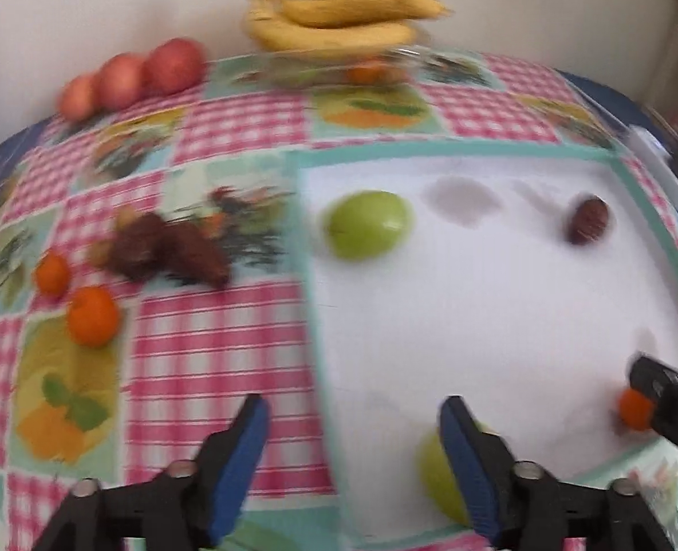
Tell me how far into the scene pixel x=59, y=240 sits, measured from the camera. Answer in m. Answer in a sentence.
The camera sees pixel x=59, y=240 at a depth of 0.237m.

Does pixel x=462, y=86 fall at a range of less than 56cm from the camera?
Yes

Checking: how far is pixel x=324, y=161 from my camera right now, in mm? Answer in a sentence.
The camera is separated from pixel x=324, y=161 by 231mm.

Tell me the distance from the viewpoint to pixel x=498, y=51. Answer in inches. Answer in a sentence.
From the lens, pixel x=498, y=51 is about 16.2in away.

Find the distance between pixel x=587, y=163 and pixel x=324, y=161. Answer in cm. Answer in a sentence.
The segment joining pixel x=587, y=163 and pixel x=324, y=161 has a length of 23.4cm.

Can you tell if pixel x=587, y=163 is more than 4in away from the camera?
Yes

